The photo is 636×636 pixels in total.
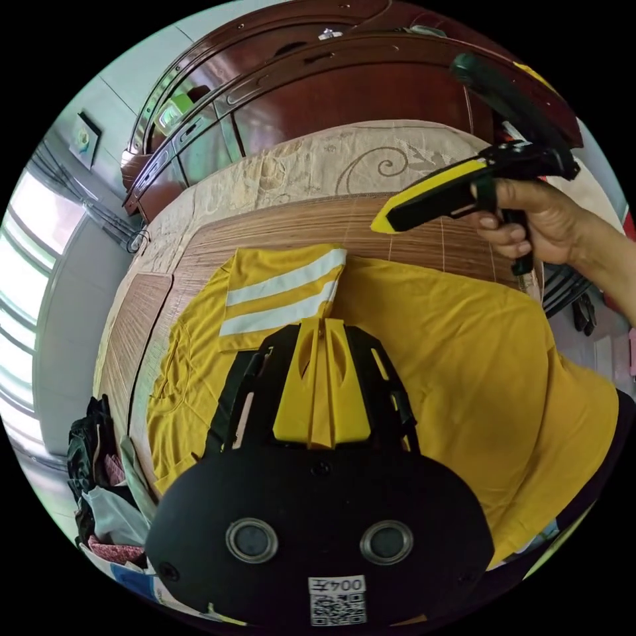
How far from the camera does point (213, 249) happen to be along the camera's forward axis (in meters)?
0.37

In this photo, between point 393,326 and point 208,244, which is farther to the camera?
point 208,244

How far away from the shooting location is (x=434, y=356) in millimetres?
158

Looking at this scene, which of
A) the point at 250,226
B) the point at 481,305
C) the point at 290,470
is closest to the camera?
the point at 290,470

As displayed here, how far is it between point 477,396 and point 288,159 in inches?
19.97

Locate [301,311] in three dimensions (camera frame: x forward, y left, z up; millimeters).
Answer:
(225, 25, 15)

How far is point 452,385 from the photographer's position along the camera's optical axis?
143 millimetres

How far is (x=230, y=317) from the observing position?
0.873 ft

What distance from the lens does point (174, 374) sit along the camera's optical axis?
27.6 cm

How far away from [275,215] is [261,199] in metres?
0.09

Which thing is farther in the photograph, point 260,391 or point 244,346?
point 244,346

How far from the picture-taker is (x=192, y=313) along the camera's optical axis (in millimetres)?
308

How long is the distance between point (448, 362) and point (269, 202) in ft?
1.41

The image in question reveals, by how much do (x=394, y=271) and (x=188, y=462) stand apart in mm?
415

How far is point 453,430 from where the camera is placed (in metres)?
0.13

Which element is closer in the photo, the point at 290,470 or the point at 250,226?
the point at 290,470

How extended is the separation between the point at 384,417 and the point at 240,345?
22.4 cm

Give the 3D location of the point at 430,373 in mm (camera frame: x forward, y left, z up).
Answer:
(155, -102, -47)

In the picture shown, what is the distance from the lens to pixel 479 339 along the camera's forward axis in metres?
0.14

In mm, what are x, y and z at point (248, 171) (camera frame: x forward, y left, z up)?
(354, 182, 381)

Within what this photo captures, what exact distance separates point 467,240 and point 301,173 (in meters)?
0.33

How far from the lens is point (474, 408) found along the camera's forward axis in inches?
5.02

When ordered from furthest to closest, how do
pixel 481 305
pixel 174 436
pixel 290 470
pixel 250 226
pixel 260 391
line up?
pixel 250 226, pixel 174 436, pixel 481 305, pixel 260 391, pixel 290 470
